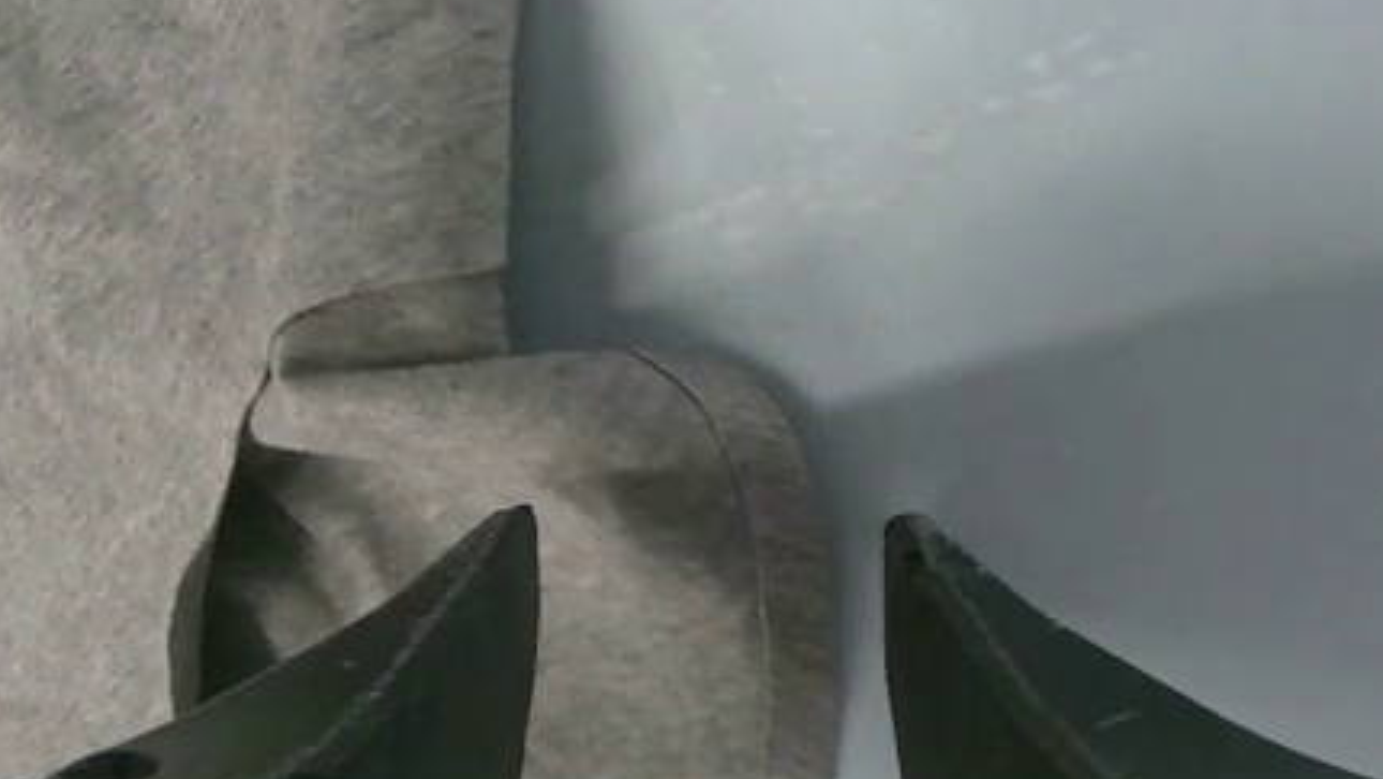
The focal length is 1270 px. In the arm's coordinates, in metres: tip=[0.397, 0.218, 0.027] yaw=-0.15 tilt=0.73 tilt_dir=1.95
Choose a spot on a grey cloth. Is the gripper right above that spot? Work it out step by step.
Grey cloth: at (114, 371)
Where the gripper would land: (717, 507)
Error right in the picture ≈ -0.103 m
Error up in the picture ≈ 0.005 m
Picture right, in the arm's axes = (cos(yaw), sin(yaw)) = (cos(-0.15), sin(-0.15)) = (0.989, -0.149)
Picture up, in the arm's axes = (-sin(yaw), cos(yaw)) = (0.149, 0.989)
Move = error right × picture right + error up × picture up = -0.103 × (0.989, -0.149) + 0.005 × (0.149, 0.989) = (-0.101, 0.020) m
Target = tip + move = (0.397, 0.218) + (-0.101, 0.020) = (0.296, 0.238) m
Length of the move = √((-0.101)² + 0.020²) = 0.103 m
Lined up (within 0.02 m)? 0.103 ≥ 0.02, so no
